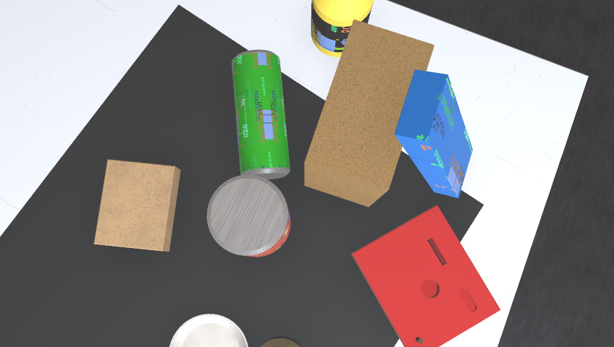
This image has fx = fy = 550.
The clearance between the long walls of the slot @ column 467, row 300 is 9 mm.
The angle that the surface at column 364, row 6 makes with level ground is 58°.
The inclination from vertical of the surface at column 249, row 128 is 64°.
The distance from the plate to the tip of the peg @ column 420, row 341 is 12 mm.
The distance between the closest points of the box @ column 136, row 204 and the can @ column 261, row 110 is 69 mm.
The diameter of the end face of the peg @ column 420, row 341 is 5 mm.
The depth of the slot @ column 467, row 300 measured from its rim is 4 mm.
